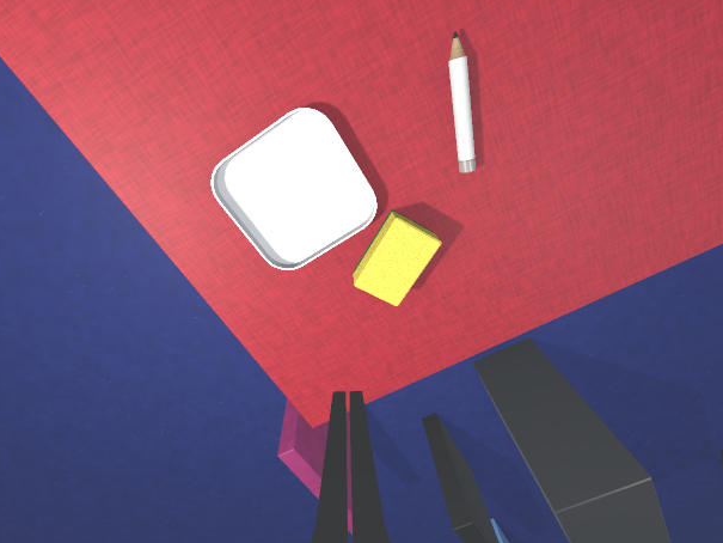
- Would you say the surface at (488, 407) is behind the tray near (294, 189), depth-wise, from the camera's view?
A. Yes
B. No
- A
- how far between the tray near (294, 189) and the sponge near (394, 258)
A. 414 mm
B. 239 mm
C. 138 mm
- C
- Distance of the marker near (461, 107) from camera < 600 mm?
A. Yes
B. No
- A
